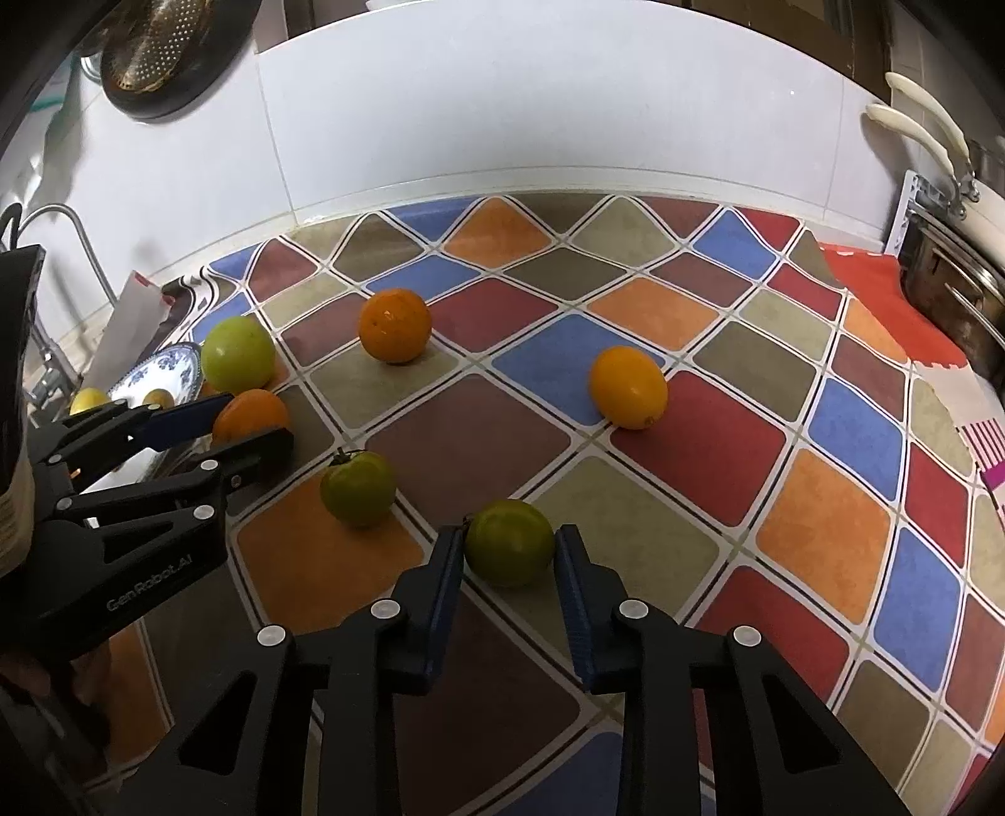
Looking at the gripper camera image, is the small orange fruit at (626, 381) wider than 10 millimetres? Answer in JSON.
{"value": true}
Pretend the robot grabs the blue-and-white plate at (183, 375) and brings it to the small orange fruit at (626, 381). Does the gripper carry it left or right in the frame? Answer in JSON.
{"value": "right"}
